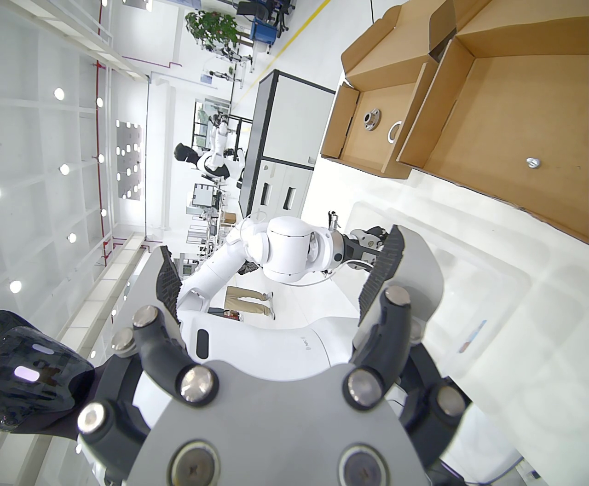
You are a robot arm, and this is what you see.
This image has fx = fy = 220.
[INFO] measured depth of pixel 148,42: 433 cm
[INFO] farther one between pixel 301,190 and pixel 207,138: pixel 207,138
[INFO] measured depth of pixel 187,225: 552 cm
